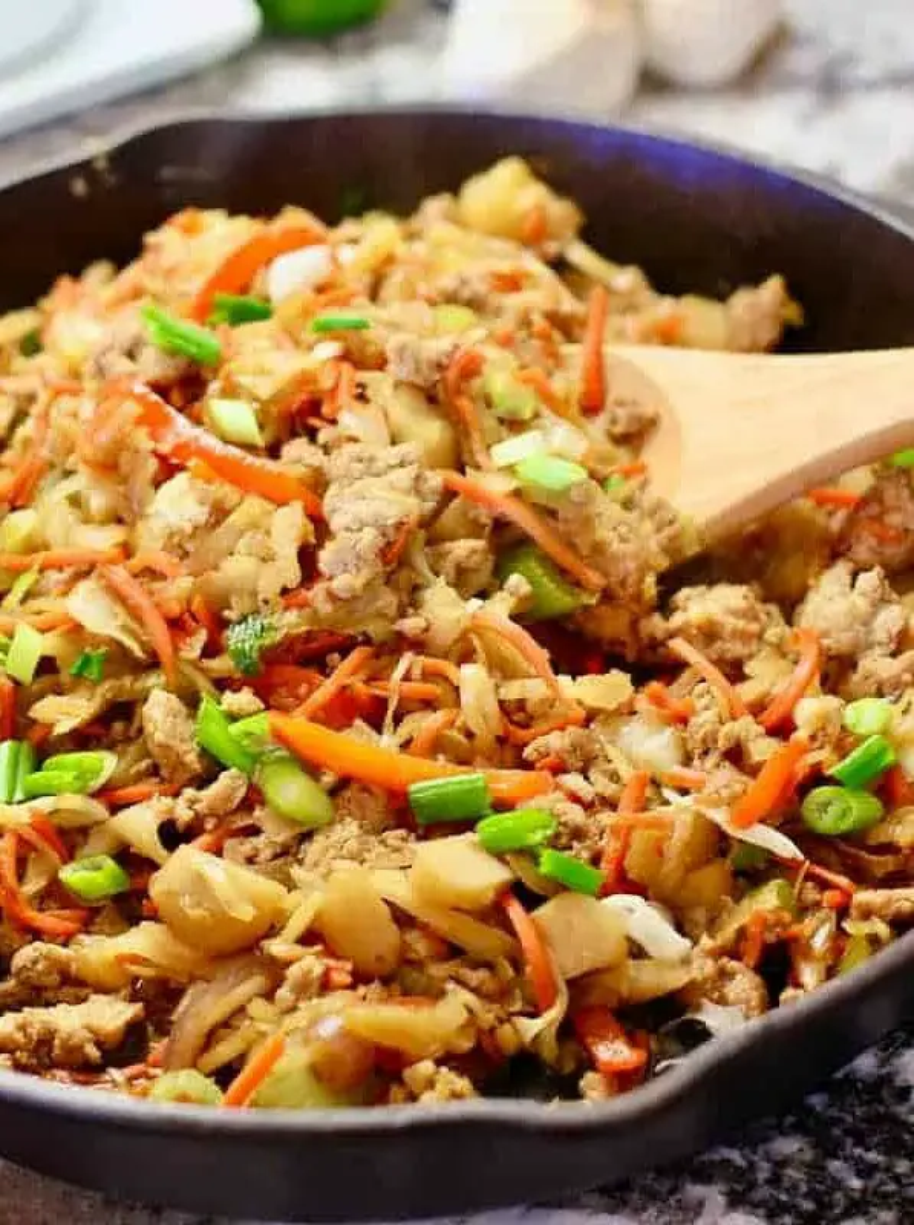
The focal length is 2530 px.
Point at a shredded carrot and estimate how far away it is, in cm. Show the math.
Position in the image: (389, 763)
Edges: (273, 732), (548, 790)
Apparent size = sqrt((548 - 273)^2 + (790 - 732)^2) = 281 px
Physical size: about 6.4 cm
Depth = focal length * physical size / apparent size = 2530 * 6.4 / 281 = 57.6 cm
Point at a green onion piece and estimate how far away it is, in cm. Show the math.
Position in the image: (449, 800)
Edges: (409, 803), (490, 795)
Apparent size = sqrt((490 - 409)^2 + (803 - 795)^2) = 81 px
Physical size: about 1.8 cm
Depth = focal length * physical size / apparent size = 2530 * 1.8 / 81 = 56.2 cm
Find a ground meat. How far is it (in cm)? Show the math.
Position in the image: (724, 620)
Edges: (671, 611), (784, 633)
Apparent size = sqrt((784 - 671)^2 + (633 - 611)^2) = 115 px
Physical size: about 2.8 cm
Depth = focal length * physical size / apparent size = 2530 * 2.8 / 115 = 61.6 cm
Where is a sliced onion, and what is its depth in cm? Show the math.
Position in the image: (648, 927)
Edges: (611, 895), (686, 956)
Apparent size = sqrt((686 - 611)^2 + (956 - 895)^2) = 97 px
Physical size: about 2.1 cm
Depth = focal length * physical size / apparent size = 2530 * 2.1 / 97 = 54.8 cm
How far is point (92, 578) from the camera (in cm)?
61.1
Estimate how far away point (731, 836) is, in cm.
57.5
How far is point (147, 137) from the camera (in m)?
0.733
